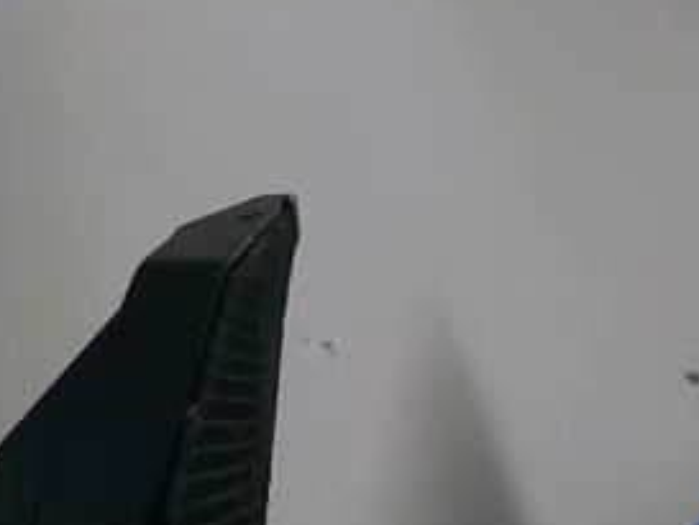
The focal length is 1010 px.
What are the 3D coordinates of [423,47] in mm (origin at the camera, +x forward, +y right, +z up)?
(172, 13, 37)

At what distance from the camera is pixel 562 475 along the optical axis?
0.451 ft

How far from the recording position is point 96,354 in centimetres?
7.4

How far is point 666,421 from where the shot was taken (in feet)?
0.446

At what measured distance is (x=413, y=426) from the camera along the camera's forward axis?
0.147 meters

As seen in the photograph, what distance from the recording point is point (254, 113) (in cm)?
17.6

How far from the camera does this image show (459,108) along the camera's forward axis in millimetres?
165

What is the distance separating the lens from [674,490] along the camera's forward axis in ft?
0.433

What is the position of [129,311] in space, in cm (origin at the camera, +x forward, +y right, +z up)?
(7.7, -1.6, -0.3)

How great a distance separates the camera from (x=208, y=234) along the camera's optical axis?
8.9 centimetres

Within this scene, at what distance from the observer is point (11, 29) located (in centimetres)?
20.1
